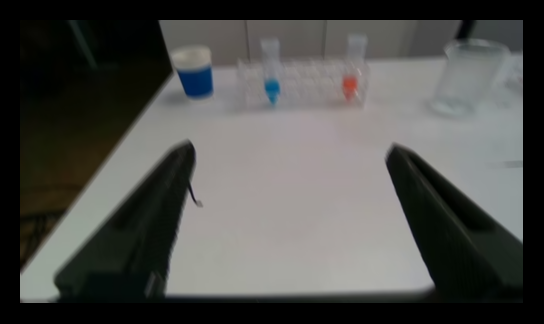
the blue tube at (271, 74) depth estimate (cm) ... 46.8
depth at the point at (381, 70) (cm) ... 61.7
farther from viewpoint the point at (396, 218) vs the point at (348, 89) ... point at (348, 89)
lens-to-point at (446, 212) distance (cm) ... 7.6
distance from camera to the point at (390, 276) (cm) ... 24.4
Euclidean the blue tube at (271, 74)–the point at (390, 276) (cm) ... 36.9
